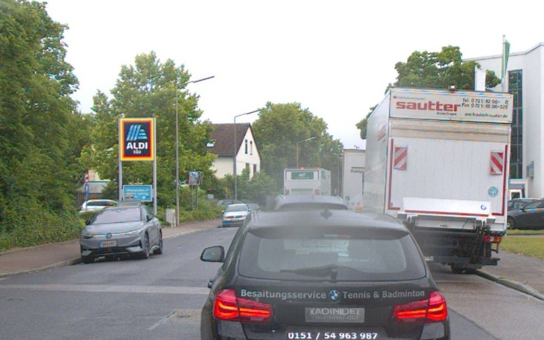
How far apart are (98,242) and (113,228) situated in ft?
2.11

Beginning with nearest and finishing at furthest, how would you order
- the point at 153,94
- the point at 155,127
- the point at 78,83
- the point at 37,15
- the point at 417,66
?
the point at 37,15 → the point at 78,83 → the point at 155,127 → the point at 153,94 → the point at 417,66

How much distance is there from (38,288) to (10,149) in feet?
47.8

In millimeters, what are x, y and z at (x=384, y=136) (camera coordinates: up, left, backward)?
(663, -2354, -19262)

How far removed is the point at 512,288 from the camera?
17.2 meters

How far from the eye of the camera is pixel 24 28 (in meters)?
26.1

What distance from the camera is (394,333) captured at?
18.9 feet

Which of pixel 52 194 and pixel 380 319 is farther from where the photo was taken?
pixel 52 194

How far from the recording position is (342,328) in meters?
5.85

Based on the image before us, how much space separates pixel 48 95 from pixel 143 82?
3455cm

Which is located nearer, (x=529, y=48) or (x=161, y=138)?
(x=161, y=138)

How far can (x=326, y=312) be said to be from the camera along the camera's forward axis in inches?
227

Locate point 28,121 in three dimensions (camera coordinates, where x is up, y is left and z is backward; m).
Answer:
(1.65, 8.68, -33.46)

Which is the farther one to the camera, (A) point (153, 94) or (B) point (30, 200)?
(A) point (153, 94)

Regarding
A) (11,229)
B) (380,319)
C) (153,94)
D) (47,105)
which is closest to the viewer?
(380,319)

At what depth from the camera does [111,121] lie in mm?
66971

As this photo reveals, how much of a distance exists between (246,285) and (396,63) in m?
71.1

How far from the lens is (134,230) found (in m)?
26.1

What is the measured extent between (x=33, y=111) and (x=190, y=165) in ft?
112

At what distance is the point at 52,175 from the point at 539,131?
1794 inches

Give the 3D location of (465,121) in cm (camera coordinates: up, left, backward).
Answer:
(97, -400, -1906)

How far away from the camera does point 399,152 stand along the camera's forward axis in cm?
1895

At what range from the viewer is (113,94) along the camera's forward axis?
66.5 meters
